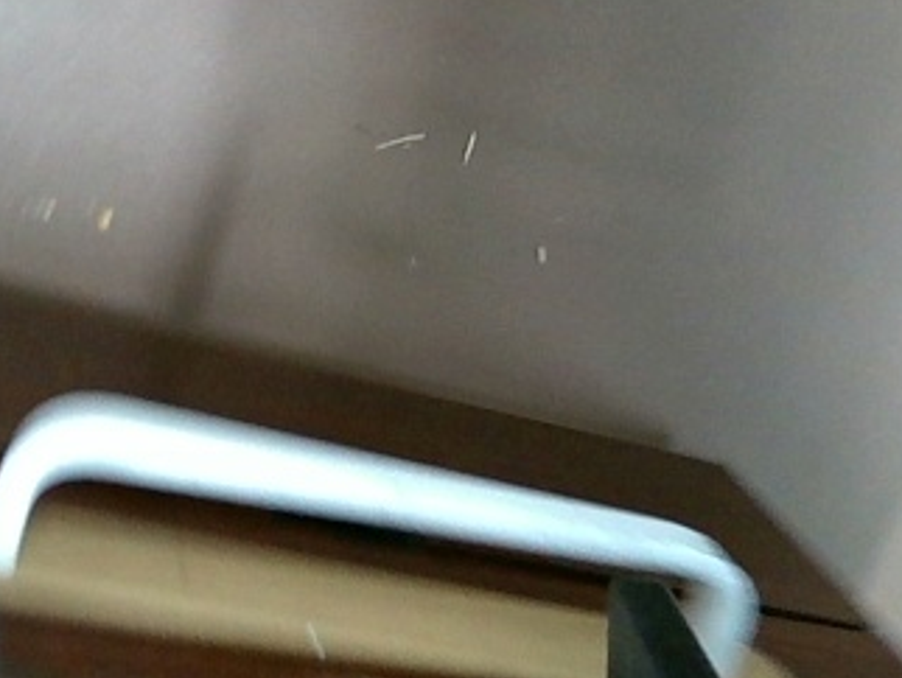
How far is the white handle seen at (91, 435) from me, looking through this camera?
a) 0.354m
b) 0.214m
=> b) 0.214m
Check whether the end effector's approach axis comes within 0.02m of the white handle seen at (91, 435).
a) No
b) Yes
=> a) No
